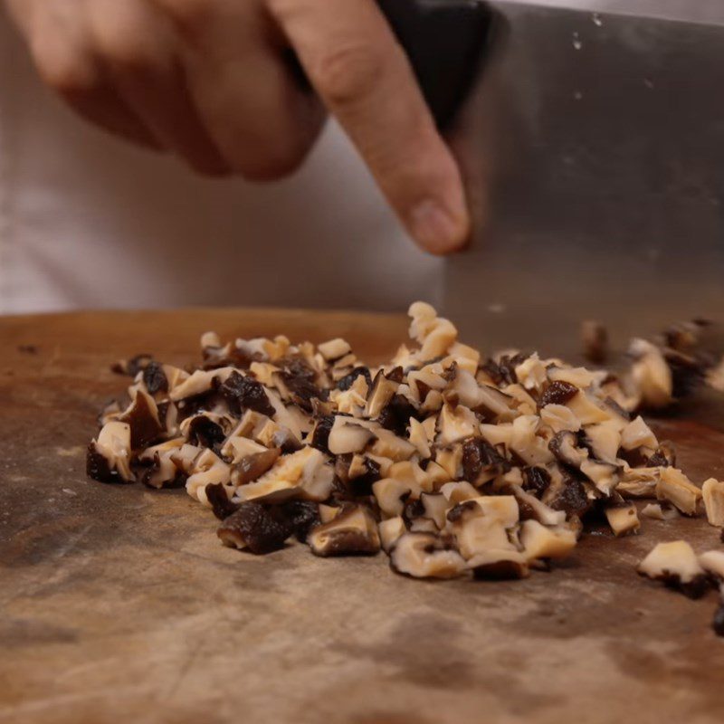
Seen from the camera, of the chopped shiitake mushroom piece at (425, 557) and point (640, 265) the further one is point (640, 265).
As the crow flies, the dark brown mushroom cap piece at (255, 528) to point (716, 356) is 162 millimeters.
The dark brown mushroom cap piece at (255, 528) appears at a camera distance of 419 millimeters.
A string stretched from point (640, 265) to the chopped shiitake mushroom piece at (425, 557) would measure 150 millimeters.
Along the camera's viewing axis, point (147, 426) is 474 millimeters out.
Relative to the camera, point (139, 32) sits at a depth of 580 millimeters.
